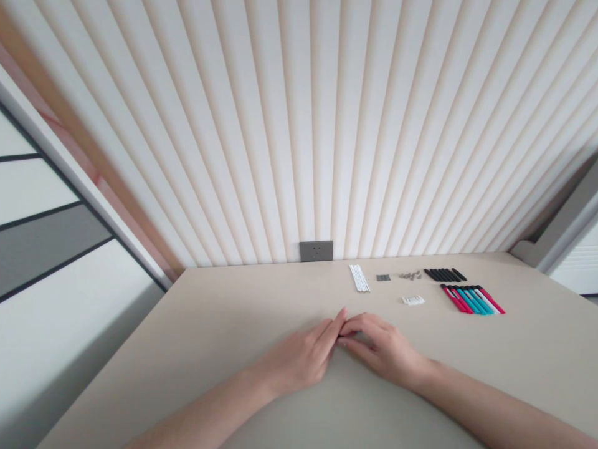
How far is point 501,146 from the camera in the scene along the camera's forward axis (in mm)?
327

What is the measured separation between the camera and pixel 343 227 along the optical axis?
47.38 inches

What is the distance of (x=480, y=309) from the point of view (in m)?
0.355

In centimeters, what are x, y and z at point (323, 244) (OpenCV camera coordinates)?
(6.6, 7.0, 51.1)

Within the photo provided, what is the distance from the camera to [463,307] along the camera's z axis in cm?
36.6

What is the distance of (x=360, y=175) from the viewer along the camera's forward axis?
97.2cm

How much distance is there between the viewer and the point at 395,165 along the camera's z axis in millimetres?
910

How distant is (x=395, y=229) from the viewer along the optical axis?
3.902 feet

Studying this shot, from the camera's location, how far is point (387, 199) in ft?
3.462

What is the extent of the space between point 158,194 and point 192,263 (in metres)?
0.266

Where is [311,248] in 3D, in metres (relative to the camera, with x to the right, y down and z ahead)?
(0.034, 0.084, 0.521)

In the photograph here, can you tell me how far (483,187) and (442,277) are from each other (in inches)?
11.87

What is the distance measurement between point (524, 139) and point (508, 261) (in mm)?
438

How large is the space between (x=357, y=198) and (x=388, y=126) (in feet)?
1.531

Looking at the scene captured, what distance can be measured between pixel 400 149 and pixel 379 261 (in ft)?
2.397

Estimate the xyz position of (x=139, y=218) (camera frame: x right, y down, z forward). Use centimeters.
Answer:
(-33.4, -1.8, 47.9)

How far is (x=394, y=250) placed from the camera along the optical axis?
51.85 inches

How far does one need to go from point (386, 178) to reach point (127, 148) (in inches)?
37.42
